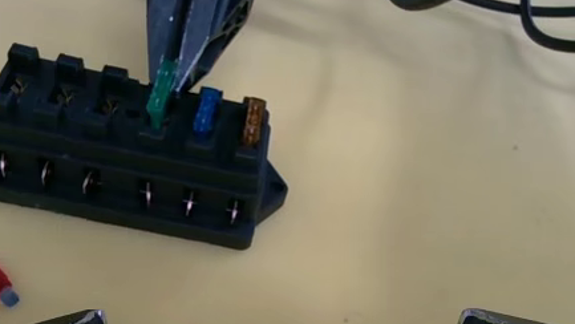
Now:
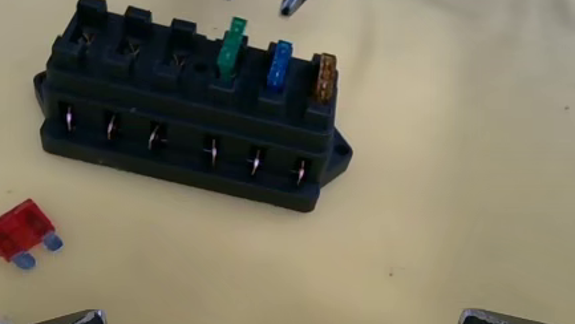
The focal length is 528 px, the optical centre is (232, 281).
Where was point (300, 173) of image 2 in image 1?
[233, 213]
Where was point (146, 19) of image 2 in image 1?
[78, 66]
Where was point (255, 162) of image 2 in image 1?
[189, 204]
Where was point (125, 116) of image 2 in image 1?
[58, 162]
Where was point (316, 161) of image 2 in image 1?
[249, 201]
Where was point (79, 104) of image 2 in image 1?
[11, 151]
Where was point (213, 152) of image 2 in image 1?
[147, 194]
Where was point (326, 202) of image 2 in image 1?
[261, 239]
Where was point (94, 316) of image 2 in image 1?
on the gripper
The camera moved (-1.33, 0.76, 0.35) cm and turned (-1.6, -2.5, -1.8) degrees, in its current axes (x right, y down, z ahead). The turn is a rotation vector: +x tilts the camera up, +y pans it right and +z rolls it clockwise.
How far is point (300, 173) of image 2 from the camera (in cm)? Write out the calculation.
Same point in image 1: (233, 213)
Lens distortion: small
With the camera's turn undone = (233, 213) rotated by (1.6, 2.5, 1.8) degrees = (258, 198)
Disparity in x = 258 − 300 = -42 px
Pixels from centre = 258 − 232 = 26 px
Depth = (focal length × move right − pixels from centre × move ahead) ÷ disparity = (528 × (-1.33) − 26 × 0.35) ÷ (-42) = (-702.24 − 9.1) ÷ (-42) = -711.34 ÷ (-42) = 16.9 cm
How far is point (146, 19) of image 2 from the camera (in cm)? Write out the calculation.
Same point in image 1: (78, 66)
Lens distortion: small
With the camera's turn undone = (78, 66) rotated by (1.6, 2.5, 1.8) degrees = (108, 47)
Disparity in x = 108 − 146 = -38 px
Pixels from centre = 108 − 232 = -124 px
Depth = (focal length × move right − pixels from centre × move ahead) ÷ disparity = (528 × (-1.33) − (-124) × 0.35) ÷ (-38) = (-702.24 − (-43.4)) ÷ (-38) = -658.84 ÷ (-38) = 17.3 cm
